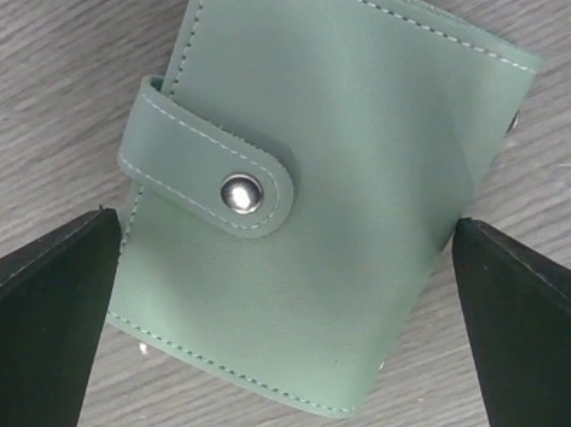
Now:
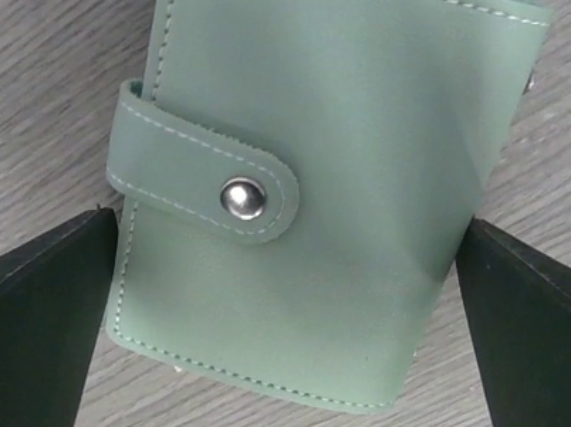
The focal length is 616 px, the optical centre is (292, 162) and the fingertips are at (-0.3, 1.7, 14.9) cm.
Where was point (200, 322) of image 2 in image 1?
[186, 308]
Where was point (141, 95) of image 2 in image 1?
[160, 89]
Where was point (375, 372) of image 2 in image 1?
[344, 373]
